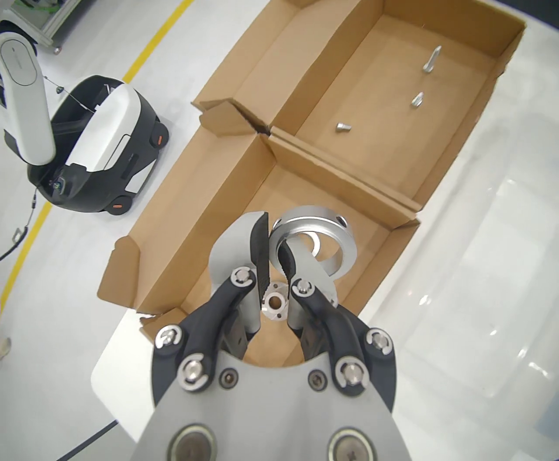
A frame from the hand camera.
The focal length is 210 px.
<question>I need to know which of the point at [349, 67] and the collar located at [305, 217] is farther from the camera.
Options: the collar located at [305, 217] | the point at [349, 67]</question>
<answer>the point at [349, 67]</answer>
<question>how far is it the point at [233, 324] to the collar located at [305, 217]
Options: 10 cm | 28 cm | 17 cm | 6 cm</question>
<answer>6 cm</answer>
<question>is the point at [185, 164] closer than 30 cm to the camera
Options: No | Yes</question>
<answer>No</answer>
